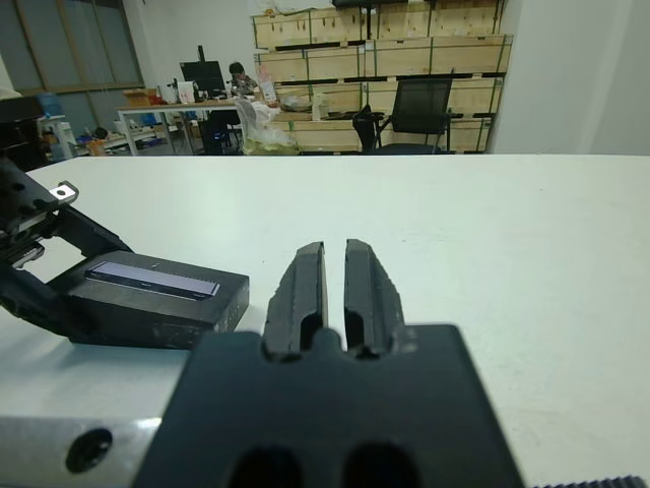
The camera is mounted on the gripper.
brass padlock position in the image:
no brass padlock visible
